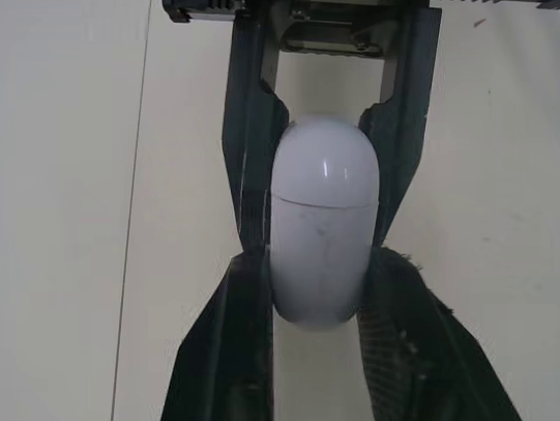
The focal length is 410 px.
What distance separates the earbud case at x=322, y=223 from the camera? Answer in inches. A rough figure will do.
3 inches
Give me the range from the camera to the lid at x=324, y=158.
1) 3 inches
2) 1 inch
1
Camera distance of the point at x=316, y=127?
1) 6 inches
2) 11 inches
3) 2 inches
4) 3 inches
4
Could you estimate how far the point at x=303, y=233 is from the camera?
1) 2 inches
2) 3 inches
2
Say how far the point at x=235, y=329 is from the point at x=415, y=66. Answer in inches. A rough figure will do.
3 inches
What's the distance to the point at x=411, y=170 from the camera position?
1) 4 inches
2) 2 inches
1
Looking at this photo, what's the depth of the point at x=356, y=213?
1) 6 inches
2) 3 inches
2
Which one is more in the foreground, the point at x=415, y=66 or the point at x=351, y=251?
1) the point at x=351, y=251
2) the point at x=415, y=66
1
